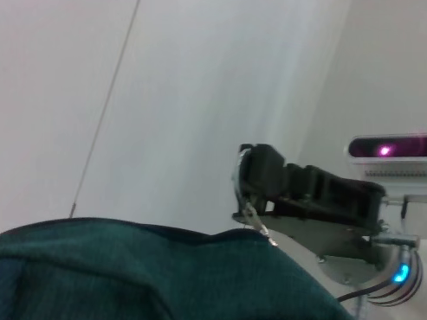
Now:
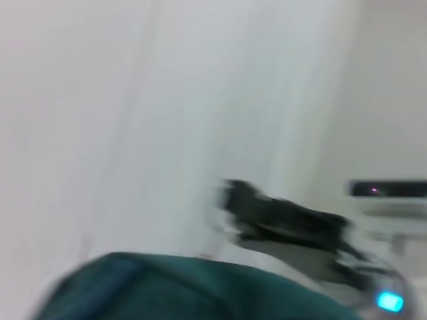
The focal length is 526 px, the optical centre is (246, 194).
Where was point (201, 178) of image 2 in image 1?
[193, 140]
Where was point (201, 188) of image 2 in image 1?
[194, 151]
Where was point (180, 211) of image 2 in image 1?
[173, 175]
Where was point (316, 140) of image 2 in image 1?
[310, 100]
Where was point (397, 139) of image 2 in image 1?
[393, 98]
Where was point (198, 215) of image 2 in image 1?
[191, 179]
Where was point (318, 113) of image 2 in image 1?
[312, 72]
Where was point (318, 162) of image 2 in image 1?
[312, 123]
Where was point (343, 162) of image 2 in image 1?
[338, 122]
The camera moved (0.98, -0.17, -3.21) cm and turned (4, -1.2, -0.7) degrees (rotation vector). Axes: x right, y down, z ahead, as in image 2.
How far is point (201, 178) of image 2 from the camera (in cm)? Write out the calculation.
In image 1: (193, 140)
Lens distortion: small
Without the rotation = (193, 140) rotated by (-4, 1.2, 0.7) degrees = (205, 176)
Shift in x = 205 - 201 = 4 px, too small to triangulate
Depth ~ 92.1 cm
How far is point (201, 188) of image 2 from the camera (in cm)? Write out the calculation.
In image 1: (194, 151)
Lens distortion: small
Without the rotation = (194, 151) rotated by (-4, 1.2, 0.7) degrees = (206, 187)
Shift in x = 206 - 201 = 5 px, too small to triangulate
Depth ~ 93.2 cm
